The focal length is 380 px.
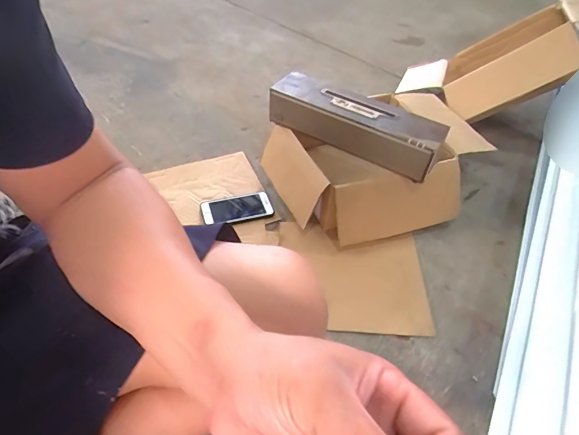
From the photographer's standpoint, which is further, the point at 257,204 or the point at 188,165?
the point at 188,165

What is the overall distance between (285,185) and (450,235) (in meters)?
0.412

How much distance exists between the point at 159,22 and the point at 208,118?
0.915 m

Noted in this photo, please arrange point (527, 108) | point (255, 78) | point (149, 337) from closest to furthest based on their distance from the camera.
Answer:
point (149, 337), point (527, 108), point (255, 78)

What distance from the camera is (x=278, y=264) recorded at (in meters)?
0.359

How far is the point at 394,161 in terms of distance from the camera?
0.804 meters

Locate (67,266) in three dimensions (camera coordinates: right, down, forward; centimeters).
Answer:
(-18.9, 4.1, 32.6)

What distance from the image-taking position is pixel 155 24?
182.6 cm

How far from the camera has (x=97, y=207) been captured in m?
0.323

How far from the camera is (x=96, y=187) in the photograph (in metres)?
0.332

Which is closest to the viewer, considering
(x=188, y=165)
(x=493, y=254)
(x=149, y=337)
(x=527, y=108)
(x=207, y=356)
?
(x=207, y=356)

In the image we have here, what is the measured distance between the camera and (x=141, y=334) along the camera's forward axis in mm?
273

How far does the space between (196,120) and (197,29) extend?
698 mm

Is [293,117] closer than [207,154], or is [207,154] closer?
[293,117]

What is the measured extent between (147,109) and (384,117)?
77.7 centimetres

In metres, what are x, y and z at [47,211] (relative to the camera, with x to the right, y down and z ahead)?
(-0.208, -0.006, 0.330)

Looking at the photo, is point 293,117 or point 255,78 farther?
point 255,78

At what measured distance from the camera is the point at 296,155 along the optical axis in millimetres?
895

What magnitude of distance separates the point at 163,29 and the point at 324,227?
4.604ft

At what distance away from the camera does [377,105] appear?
0.850 m

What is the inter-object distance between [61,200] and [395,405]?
301mm

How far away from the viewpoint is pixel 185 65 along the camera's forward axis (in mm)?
1487

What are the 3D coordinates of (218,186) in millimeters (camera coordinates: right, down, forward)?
(-178, -79, 963)
